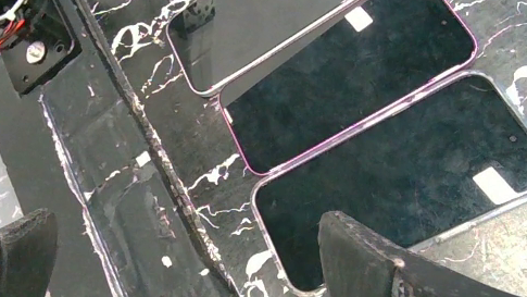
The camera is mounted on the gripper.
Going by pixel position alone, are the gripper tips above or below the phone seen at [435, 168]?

below

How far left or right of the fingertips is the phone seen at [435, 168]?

5.1 in to the right

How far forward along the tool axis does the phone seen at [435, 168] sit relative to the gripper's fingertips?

3.0 in

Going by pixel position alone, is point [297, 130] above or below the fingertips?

above

